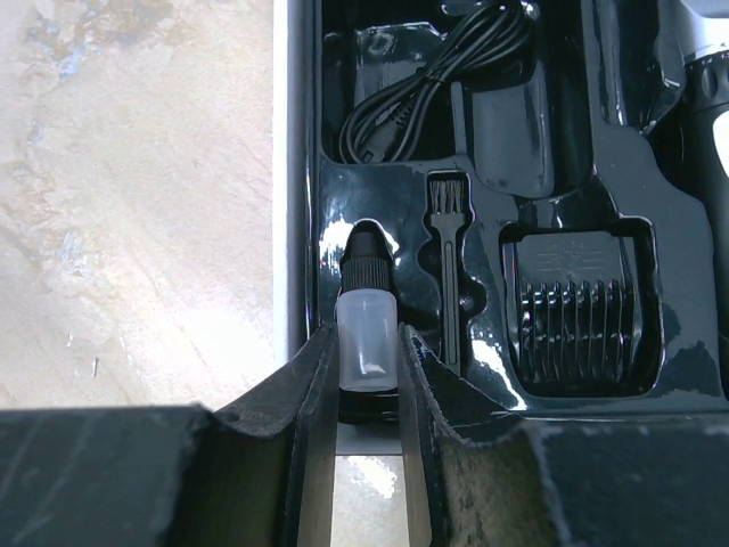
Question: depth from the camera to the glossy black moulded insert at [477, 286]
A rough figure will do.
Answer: 16 cm

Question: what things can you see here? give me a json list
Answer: ["bottle", "brush", "comb attachment", "coiled cable", "tray", "gripper fingers", "black and silver device", "stone-look surface"]

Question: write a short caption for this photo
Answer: gripper reaching into a grooming kit

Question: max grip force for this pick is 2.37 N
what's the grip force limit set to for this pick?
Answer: 2.37 N

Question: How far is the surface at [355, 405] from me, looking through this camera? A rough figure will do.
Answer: 16 cm

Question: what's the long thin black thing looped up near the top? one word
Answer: cable

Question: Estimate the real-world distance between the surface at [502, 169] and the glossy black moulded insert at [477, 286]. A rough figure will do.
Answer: 7 cm

